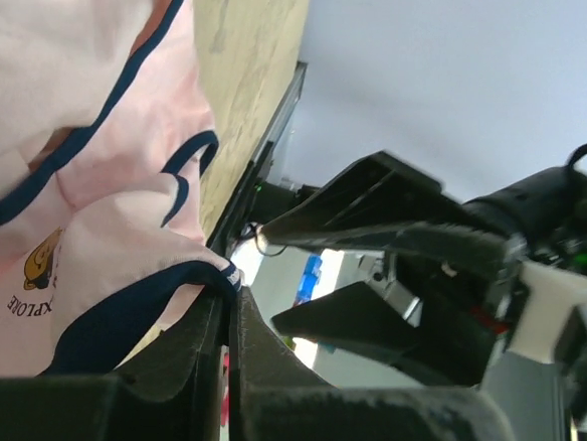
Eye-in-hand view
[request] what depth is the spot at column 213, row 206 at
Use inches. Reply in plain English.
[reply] The depth is 18.8 inches.
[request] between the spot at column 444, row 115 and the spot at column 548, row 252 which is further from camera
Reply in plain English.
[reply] It's the spot at column 444, row 115.
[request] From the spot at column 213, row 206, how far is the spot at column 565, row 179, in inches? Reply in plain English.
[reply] ~12.7 inches
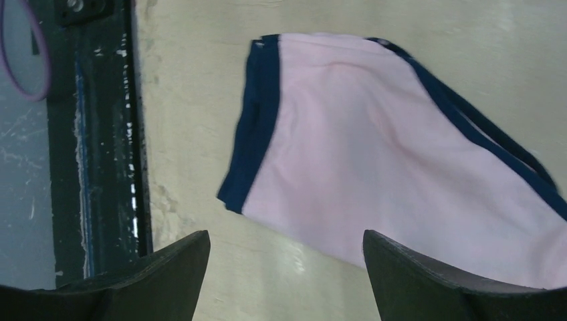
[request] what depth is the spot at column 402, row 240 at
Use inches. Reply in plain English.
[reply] The depth is 7.7 inches.
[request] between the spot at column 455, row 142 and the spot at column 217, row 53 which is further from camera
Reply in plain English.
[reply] It's the spot at column 217, row 53.
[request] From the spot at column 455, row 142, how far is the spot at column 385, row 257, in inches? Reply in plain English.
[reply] ~4.4 inches
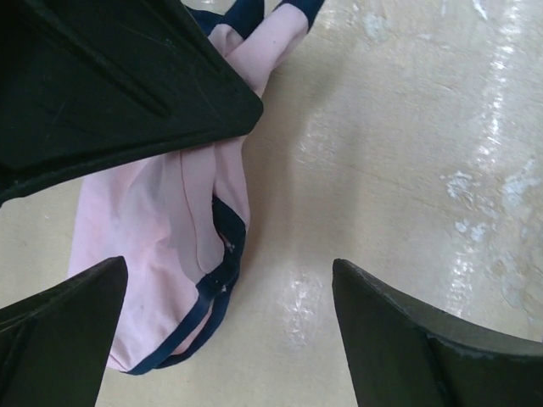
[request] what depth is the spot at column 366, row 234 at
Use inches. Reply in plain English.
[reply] The depth is 7.8 inches.
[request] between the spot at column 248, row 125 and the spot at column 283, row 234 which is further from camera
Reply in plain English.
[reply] It's the spot at column 283, row 234.
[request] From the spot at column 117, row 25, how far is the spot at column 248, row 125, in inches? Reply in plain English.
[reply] ~2.0 inches
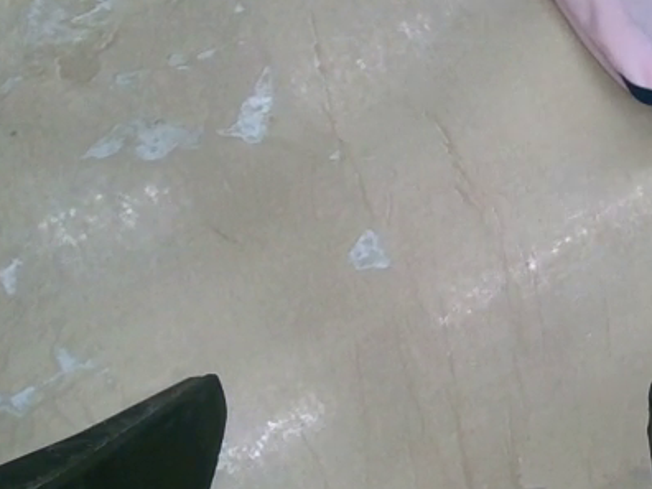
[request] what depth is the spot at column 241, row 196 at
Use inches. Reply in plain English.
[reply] The depth is 11.5 inches.
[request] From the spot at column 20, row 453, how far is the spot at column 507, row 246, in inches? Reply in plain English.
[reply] ~8.4 inches
